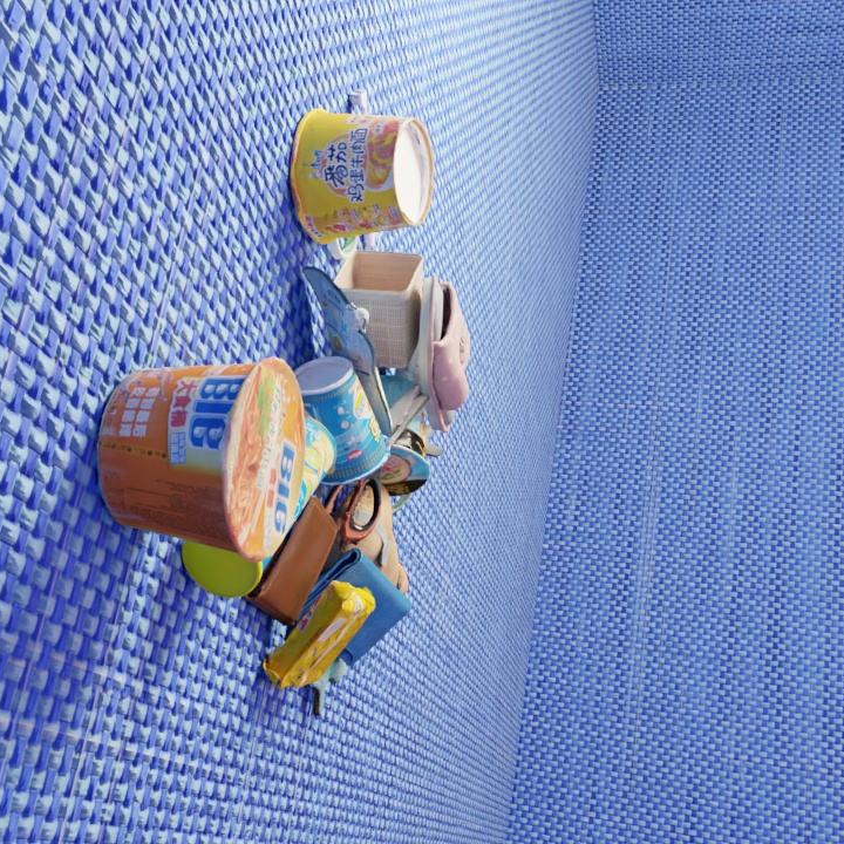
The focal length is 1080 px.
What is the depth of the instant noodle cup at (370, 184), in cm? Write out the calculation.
Edge pixels: (290, 176), (434, 176)
Physical size across the line of sight ≈ 14.8 cm
Size in pixels = 434 - 290 = 144 px
Depth = focal length · physical size / size in pixels = 1080 · 14.8 / 144 = 111.0 cm
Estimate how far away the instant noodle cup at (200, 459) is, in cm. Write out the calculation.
Edge pixels: (97, 459), (303, 459)
Physical size across the line of sight ≈ 15.3 cm
Size in pixels = 303 - 97 = 206 px
Depth = focal length · physical size / size in pixels = 1080 · 15.3 / 206 = 80.2 cm
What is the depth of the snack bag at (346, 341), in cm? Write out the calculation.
Edge pixels: (326, 274), (385, 436)
Physical size across the line of sight ≈ 18.4 cm
Size in pixels = √((385 - 326)² + (436 - 274)²) = 172 px
Depth = focal length · physical size / size in pixels = 1080 · 18.4 / 172 = 115.5 cm
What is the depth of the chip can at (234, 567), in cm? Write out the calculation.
Edge pixels: (333, 438), (192, 580)
Physical size across the line of sight ≈ 18.2 cm
Size in pixels = √((333 - 192)² + (580 - 438)²) = 200 px
Depth = focal length · physical size / size in pixels = 1080 · 18.2 / 200 = 98.3 cm
